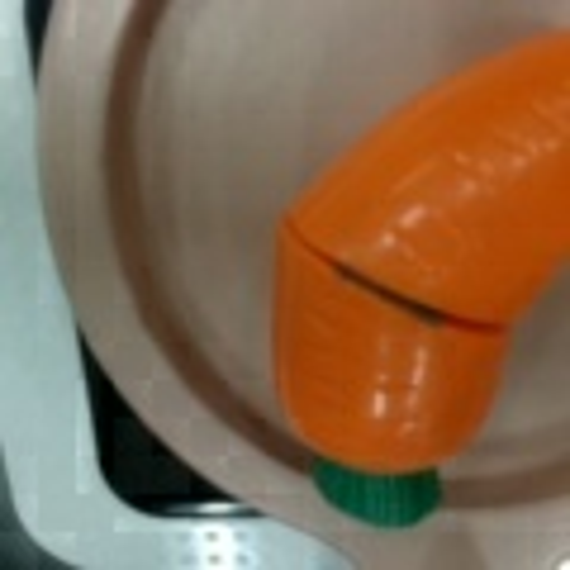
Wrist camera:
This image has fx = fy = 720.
Depth to the surface at 92,415, please. Answer in mm. No need to be exact.
148 mm.
Is there a green stem in this image? (yes/no)
Yes.
Estimate how far the surface at 254,178 lies from the surface at 249,296 in the physical scene. Answer in mm. No need to be exact.
21 mm.
